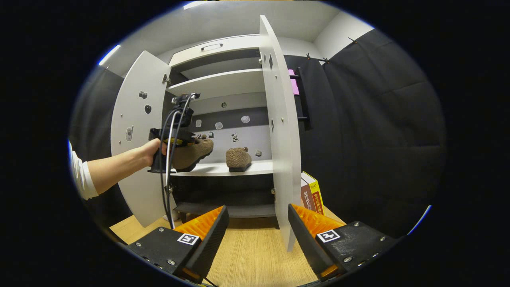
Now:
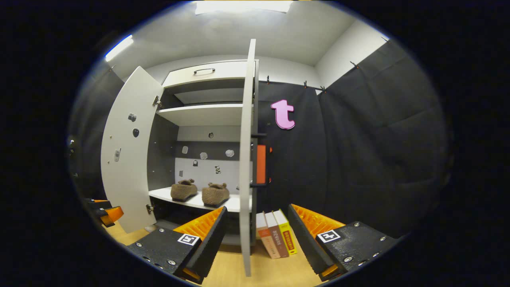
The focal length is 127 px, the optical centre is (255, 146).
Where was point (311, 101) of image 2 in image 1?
[316, 70]
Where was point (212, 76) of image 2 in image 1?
[221, 49]
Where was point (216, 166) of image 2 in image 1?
[233, 134]
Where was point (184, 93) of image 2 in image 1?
[192, 69]
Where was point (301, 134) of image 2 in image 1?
[311, 99]
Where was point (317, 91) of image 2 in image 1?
[320, 62]
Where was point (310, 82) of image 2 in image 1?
[312, 54]
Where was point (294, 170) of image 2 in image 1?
[309, 134]
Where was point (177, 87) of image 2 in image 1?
[184, 65]
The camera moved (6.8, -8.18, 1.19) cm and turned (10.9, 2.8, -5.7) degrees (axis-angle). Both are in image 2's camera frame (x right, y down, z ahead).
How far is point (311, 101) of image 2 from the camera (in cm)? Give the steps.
Same point in image 1: (316, 70)
Lens distortion: too large to triangulate
Estimated depth ≈ 92.9 cm
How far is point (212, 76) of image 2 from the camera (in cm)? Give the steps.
Same point in image 1: (221, 49)
Lens distortion: too large to triangulate
Estimated depth ≈ 48.2 cm
